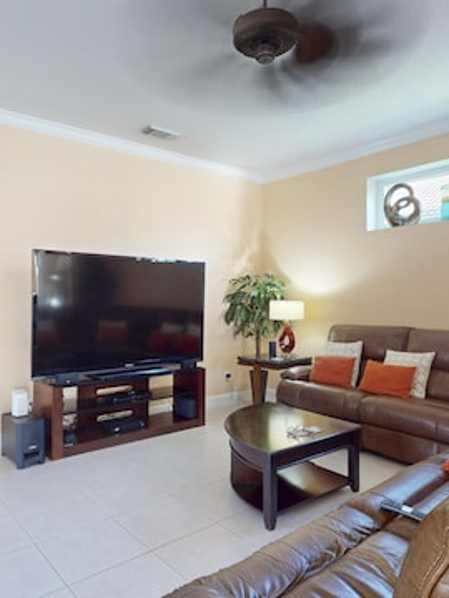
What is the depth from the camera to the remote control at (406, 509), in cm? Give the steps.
Edges: (380, 502), (423, 518)
Real span across the view ≈ 17.5 cm
Apparent span = sqrt((423 - 380)^2 + (518 - 502)^2) = 46 px
Focal length ≈ 440 px
Depth = focal length * real span / apparent span = 440 * 17.5 / 46 = 167.4 cm
